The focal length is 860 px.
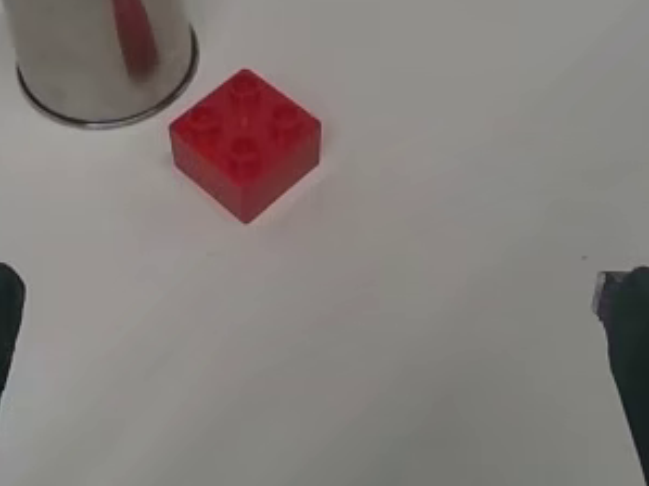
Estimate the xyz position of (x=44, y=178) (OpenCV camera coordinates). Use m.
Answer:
(-0.084, -0.019, 0.250)

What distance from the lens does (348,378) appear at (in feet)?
0.709

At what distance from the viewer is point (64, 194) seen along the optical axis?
247 millimetres

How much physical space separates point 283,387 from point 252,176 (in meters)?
0.057

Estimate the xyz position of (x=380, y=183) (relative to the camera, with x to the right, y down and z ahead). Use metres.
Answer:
(0.016, -0.017, 0.252)

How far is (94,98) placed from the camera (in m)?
0.249

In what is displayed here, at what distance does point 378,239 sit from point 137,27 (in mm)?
91

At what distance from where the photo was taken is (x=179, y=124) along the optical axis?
9.44 inches

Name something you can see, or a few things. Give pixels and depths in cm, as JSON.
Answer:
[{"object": "block", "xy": [246, 142], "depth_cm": 23.7}]

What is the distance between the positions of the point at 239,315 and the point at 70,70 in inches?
3.41

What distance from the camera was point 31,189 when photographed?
24.7 centimetres

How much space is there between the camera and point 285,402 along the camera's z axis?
0.698 ft

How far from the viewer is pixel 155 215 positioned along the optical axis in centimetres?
24.4

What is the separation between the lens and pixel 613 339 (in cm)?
10.3

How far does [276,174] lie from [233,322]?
4.3 centimetres
